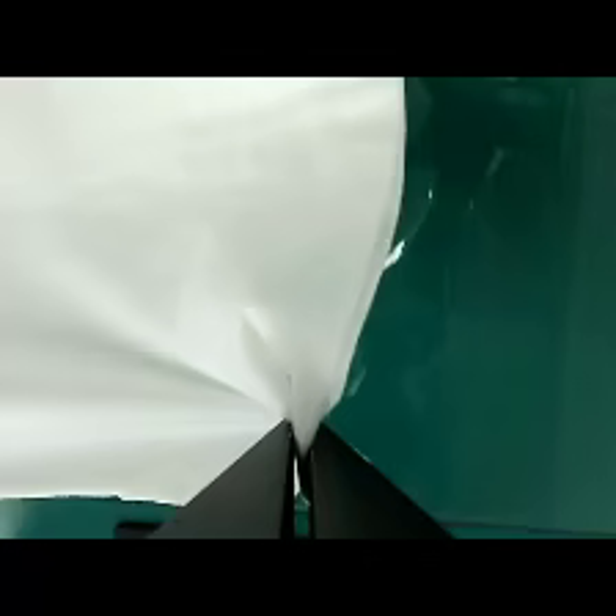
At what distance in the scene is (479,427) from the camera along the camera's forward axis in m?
0.289

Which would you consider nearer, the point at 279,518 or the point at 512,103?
the point at 279,518

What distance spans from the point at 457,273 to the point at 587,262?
4.7 centimetres

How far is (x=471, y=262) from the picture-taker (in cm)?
24.9

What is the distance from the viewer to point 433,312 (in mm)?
265

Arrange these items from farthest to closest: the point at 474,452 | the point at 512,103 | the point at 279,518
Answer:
the point at 474,452 > the point at 512,103 > the point at 279,518

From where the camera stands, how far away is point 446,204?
0.239 meters

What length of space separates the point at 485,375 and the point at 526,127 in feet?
0.345

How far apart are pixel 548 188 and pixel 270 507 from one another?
6.83 inches

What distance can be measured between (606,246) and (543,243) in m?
0.022

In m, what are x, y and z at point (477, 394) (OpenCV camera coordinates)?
(0.093, 0.023, 0.281)

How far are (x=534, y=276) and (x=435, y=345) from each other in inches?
1.93

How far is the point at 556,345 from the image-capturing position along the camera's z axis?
10.29 inches

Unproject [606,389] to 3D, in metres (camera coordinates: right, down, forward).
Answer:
(0.143, 0.020, 0.267)

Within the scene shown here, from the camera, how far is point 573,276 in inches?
9.60

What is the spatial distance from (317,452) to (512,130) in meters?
0.146

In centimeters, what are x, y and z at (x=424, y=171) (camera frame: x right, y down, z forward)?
(5.8, -6.3, 23.4)

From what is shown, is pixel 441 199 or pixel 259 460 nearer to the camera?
pixel 259 460

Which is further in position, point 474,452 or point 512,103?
point 474,452

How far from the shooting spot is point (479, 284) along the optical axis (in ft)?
0.832

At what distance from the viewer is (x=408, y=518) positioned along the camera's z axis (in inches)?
4.29

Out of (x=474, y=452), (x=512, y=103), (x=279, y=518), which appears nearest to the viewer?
(x=279, y=518)

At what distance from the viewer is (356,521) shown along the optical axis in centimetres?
10.9
